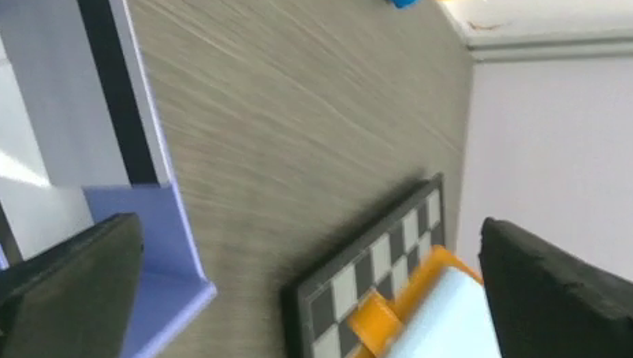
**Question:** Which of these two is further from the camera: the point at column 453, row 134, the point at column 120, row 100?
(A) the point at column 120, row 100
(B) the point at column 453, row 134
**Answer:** B

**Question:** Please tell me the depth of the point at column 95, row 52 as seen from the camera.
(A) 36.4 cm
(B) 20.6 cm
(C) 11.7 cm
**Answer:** B

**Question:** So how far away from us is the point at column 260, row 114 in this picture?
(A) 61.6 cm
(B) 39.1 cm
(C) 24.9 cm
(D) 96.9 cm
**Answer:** B

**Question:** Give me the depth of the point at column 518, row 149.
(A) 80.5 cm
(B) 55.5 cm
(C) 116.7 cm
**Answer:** A

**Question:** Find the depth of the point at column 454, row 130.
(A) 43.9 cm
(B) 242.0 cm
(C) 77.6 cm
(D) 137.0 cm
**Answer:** C

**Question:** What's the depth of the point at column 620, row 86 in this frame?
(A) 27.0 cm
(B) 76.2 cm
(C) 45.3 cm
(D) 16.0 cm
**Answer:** B

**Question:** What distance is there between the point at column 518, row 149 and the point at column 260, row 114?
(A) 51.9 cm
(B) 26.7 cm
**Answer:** A

